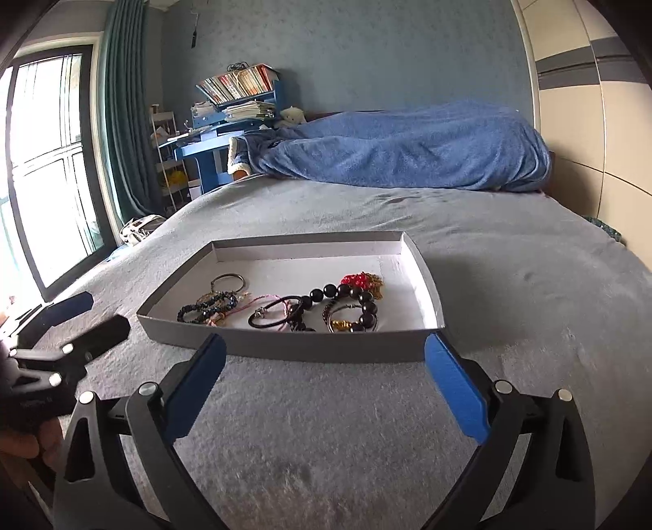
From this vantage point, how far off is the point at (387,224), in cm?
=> 46.7 cm.
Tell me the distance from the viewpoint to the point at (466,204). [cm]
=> 57.6 cm.
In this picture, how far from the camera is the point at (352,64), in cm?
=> 129.8 cm.
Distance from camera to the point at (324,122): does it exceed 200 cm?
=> No.
